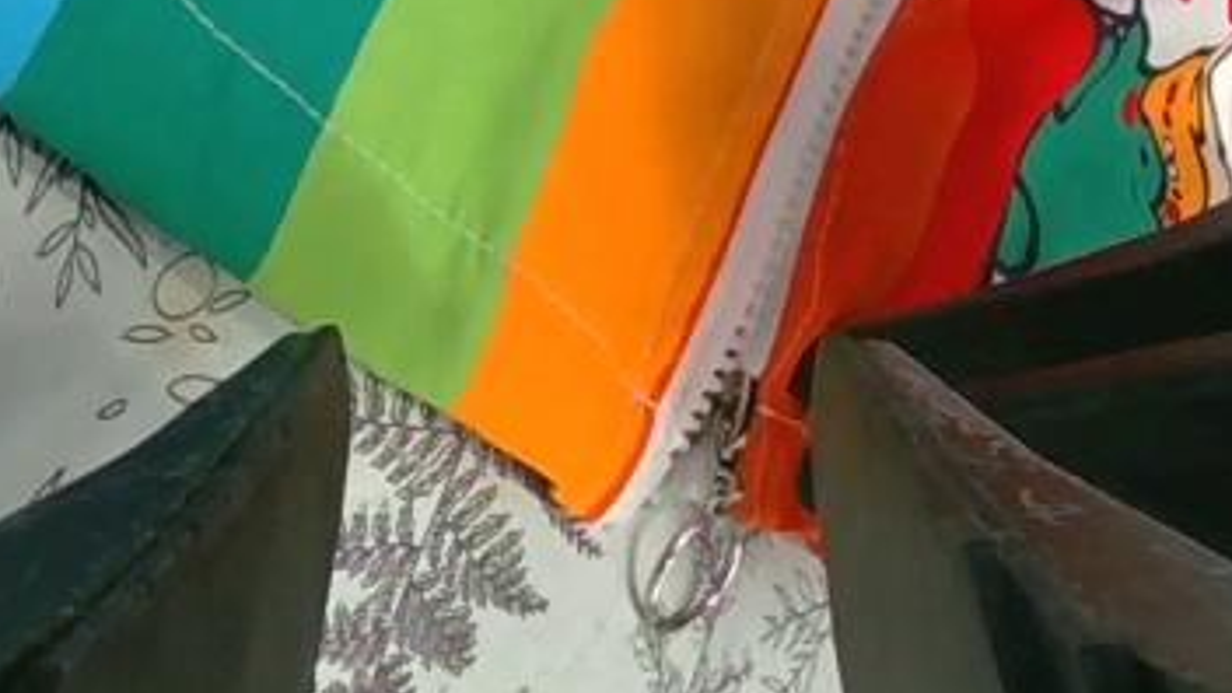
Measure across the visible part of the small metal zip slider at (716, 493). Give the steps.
Real size ≈ 3.4 cm
Edge pixels: (652, 624), (752, 423)
Apparent size = √((752 − 652)² + (624 − 423)²) = 225 px
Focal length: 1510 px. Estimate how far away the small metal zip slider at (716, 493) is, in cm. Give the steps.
Depth = focal length × real size ÷ apparent size = 1510 × 3.4 ÷ 225 = 22.8 cm
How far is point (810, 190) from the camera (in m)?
0.241
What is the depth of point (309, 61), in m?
0.163
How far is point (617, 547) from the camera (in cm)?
21.6
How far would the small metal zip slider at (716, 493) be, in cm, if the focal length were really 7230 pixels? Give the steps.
Depth = focal length × real size ÷ apparent size = 7230 × 3.4 ÷ 225 = 109.3 cm
